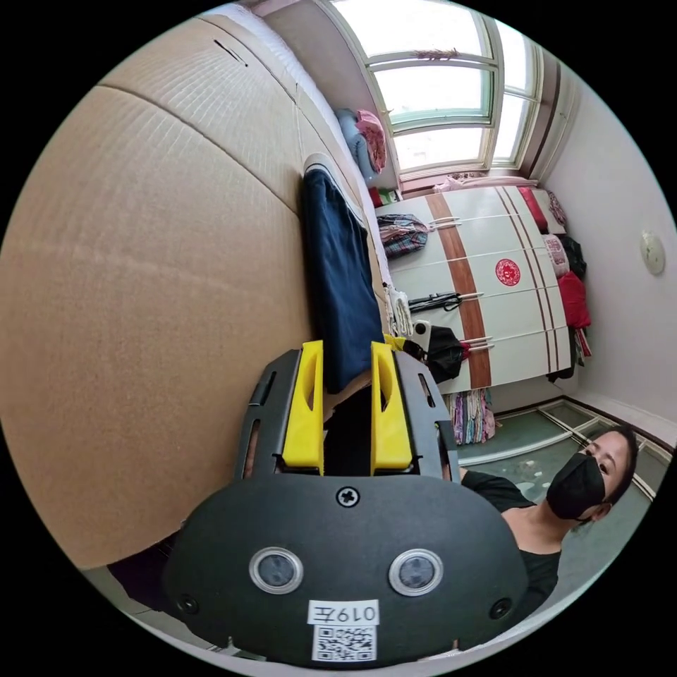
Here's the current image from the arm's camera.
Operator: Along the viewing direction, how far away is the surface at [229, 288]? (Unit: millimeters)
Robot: 163 mm.
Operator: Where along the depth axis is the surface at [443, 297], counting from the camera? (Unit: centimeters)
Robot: 253.9 cm.
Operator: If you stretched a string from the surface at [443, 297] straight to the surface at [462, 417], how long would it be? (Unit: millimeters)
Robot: 1753 mm.
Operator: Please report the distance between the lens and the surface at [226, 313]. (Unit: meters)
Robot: 0.158 m.
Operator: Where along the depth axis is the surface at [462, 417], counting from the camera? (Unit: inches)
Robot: 96.7 in.
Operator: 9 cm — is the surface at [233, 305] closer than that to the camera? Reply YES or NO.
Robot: NO.
